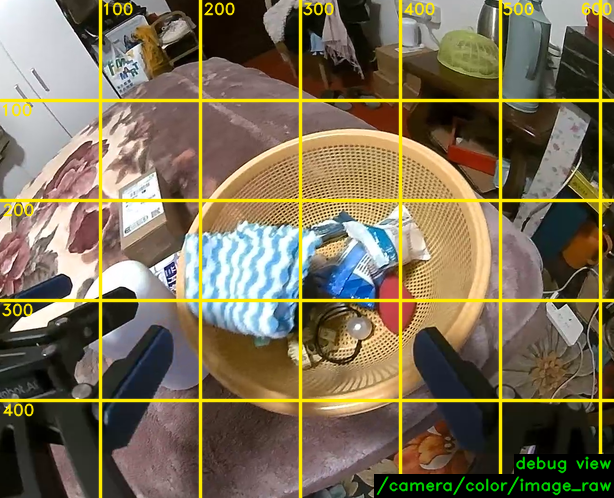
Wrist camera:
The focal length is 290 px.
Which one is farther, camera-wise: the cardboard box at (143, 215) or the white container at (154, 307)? It would be the cardboard box.
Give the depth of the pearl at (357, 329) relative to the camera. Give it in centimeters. The camera is 26.9 centimetres from the pearl at (357, 329).
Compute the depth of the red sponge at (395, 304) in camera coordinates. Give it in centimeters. About 25.7 centimetres.
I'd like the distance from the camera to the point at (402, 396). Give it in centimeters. Estimated at 15.7 centimetres.
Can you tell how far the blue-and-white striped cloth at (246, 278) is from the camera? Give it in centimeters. It's 21.7 centimetres away.
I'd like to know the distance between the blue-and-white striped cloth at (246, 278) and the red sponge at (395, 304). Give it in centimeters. Close to 13.8 centimetres.
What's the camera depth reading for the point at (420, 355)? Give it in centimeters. I'd say 10.4 centimetres.
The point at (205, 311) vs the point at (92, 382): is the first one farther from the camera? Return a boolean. false
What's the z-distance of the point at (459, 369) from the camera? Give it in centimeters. It's 8.0 centimetres away.
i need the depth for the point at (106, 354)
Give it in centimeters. Its depth is about 20.8 centimetres.
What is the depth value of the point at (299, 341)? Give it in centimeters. The point at (299, 341) sits about 25.9 centimetres away.
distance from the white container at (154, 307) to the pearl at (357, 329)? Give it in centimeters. It comes to 19.0 centimetres.
